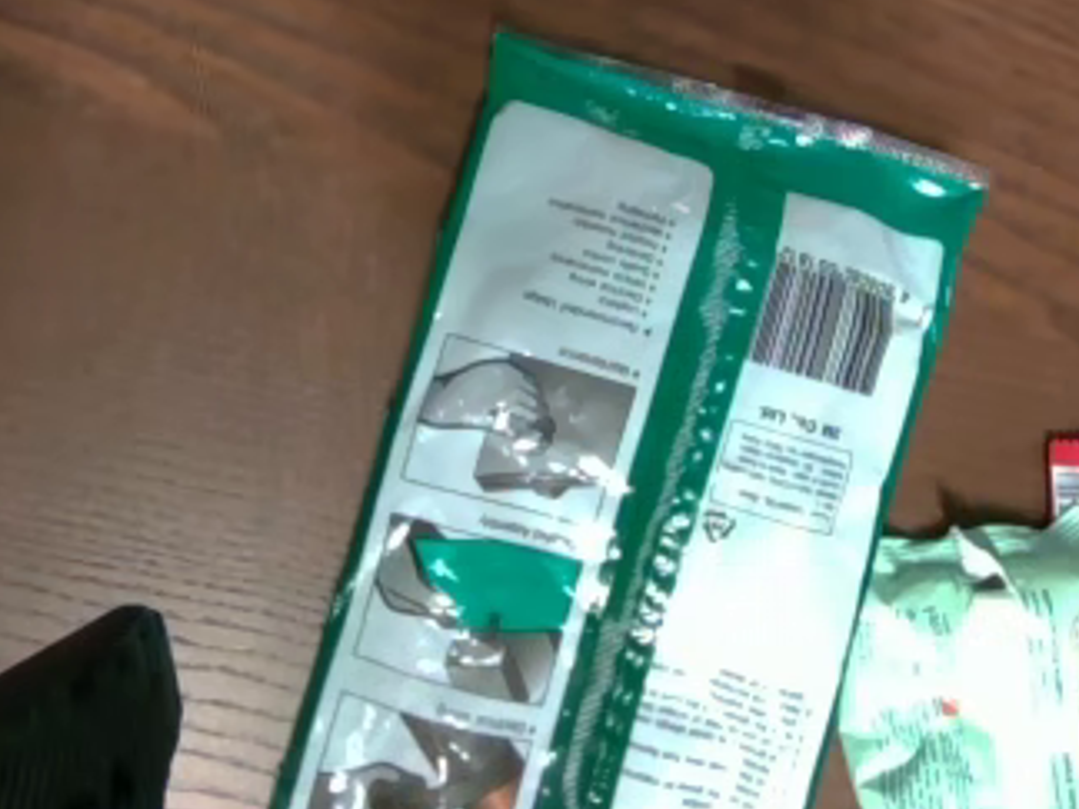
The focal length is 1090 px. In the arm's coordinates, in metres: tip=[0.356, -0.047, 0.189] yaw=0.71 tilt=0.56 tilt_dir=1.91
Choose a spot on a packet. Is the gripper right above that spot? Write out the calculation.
Packet: at (651, 517)
Going straight down, the gripper lands at: (461, 464)
Error right in the picture ~ 0.049 m
Error up in the picture ~ -0.014 m
Picture right, in the arm's axes = (cos(yaw), sin(yaw)) = (cos(0.71), sin(0.71)) = (0.758, 0.652)
Picture up, in the arm's axes = (-sin(yaw), cos(yaw)) = (-0.652, 0.758)
Move = error right * picture right + error up * picture up = 0.049 * (0.758, 0.652) + (-0.014) * (-0.652, 0.758) = (0.046, 0.021) m
Goal = tip + move = (0.356, -0.047) + (0.046, 0.021) = (0.402, -0.026) m
Length of the move = sqrt(0.046**2 + 0.021**2) = 0.051 m
Lined up (within 0.02 m)? 0.051 >= 0.02, so no
